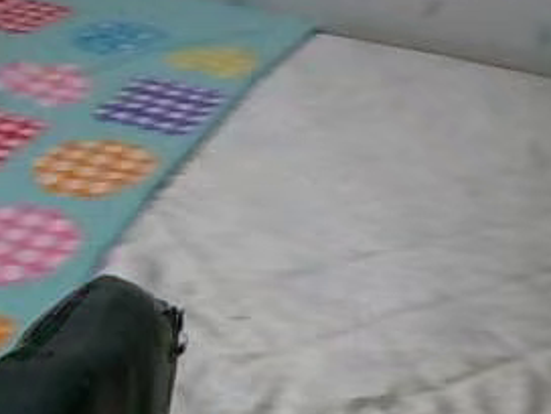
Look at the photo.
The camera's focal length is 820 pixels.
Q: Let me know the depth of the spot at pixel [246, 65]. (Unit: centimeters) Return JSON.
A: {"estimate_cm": 121.6}
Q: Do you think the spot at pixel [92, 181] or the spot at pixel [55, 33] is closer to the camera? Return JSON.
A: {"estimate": "spot at pixel [92, 181]"}
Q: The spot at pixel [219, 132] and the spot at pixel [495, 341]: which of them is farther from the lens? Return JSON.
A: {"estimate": "spot at pixel [219, 132]"}
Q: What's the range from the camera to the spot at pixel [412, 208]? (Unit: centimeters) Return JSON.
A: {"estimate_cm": 91.9}
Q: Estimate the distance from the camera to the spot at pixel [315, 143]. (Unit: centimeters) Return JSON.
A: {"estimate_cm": 104.2}
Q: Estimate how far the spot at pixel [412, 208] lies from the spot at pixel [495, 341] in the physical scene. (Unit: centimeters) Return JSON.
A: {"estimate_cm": 23.4}
